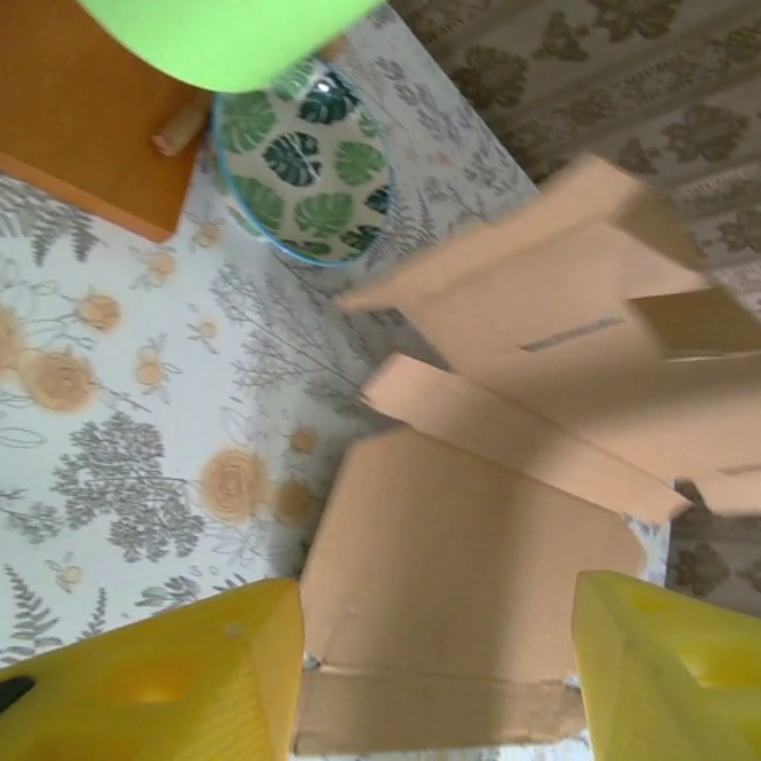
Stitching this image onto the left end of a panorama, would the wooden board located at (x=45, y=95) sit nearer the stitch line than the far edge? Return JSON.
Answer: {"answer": "no"}
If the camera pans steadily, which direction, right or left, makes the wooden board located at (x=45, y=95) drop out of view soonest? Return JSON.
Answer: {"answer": "right"}
